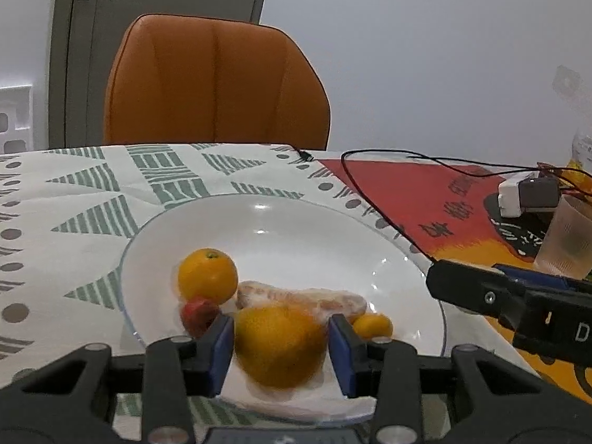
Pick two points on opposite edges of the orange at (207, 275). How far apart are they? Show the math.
True size ≈ 3.8 cm
Edge pixels: (177, 272), (237, 278)
Size in pixels = sqrt((237 - 177)^2 + (278 - 272)^2) = 60 px
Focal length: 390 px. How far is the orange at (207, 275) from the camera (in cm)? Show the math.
Depth = focal length * true size / size in pixels = 390 * 3.8 / 60 = 24.7 cm
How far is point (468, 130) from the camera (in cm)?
83.3
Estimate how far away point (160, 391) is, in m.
0.07
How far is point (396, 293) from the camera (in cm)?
27.2
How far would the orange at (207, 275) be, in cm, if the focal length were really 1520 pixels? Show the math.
Depth = focal length * true size / size in pixels = 1520 * 3.8 / 60 = 96.3 cm
